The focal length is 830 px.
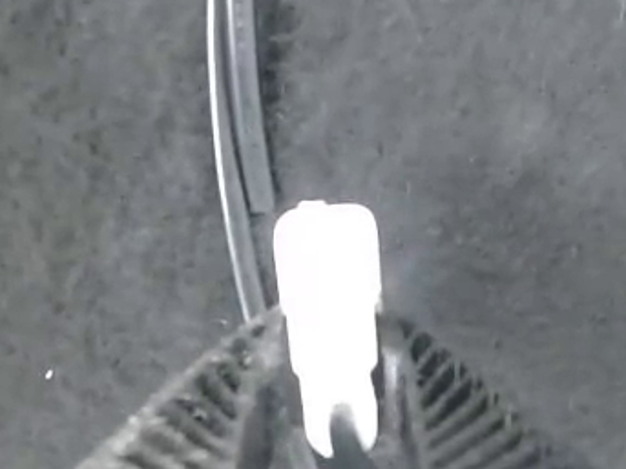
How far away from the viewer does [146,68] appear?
149mm

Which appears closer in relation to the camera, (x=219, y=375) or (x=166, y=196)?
(x=219, y=375)

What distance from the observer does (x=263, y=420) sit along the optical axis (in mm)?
109

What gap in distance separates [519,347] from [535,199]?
0.095ft

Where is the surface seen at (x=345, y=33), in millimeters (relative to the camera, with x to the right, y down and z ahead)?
(6, -35, 146)

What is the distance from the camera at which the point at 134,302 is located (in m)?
0.158

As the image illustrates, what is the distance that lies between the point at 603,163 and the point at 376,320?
2.19 inches

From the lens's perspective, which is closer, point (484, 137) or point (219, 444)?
point (219, 444)

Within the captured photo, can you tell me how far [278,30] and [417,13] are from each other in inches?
0.96

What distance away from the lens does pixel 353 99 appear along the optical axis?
5.82 inches

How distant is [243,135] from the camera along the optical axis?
149mm

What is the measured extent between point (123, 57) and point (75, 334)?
0.170 ft

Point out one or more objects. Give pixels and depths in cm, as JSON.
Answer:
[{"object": "small white plastic plug", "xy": [325, 276], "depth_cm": 12.1}]

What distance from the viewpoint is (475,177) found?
15.0cm

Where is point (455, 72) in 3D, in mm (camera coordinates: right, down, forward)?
(25, -29, 146)

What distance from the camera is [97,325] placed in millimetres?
159

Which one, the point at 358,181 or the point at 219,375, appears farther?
the point at 358,181

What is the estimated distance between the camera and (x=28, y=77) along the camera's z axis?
150 mm
